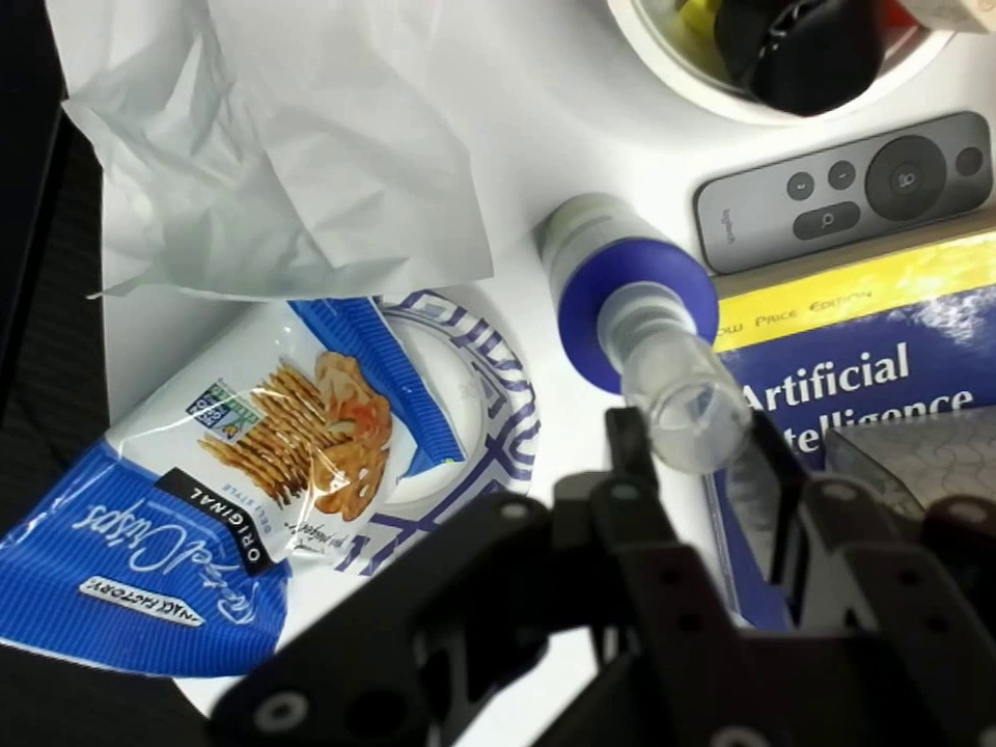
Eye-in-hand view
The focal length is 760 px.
Which thirds line would the snack bag at [248, 468] have to cross the centre of the frame to reach: left or right?
=> Right.
To keep the thick book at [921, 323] in the shot while discarding one half, right or left, which half goes?
=> Left.
